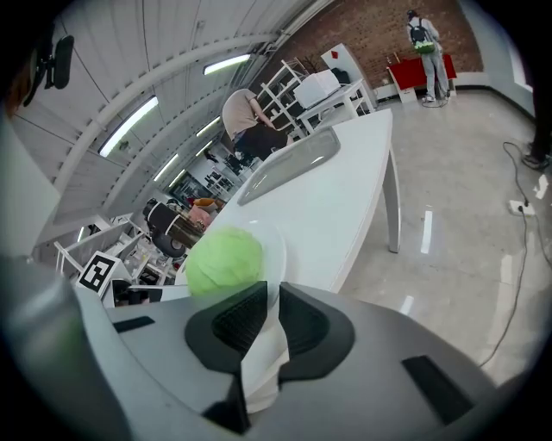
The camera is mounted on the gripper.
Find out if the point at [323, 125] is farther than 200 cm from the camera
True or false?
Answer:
False
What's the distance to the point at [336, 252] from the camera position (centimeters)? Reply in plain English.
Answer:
That's 12.6 cm.
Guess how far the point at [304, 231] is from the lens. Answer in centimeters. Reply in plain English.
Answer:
It's roughly 17.5 cm from the lens.
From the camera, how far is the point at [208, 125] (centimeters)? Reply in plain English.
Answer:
The camera is 378.8 cm from the point at [208, 125].
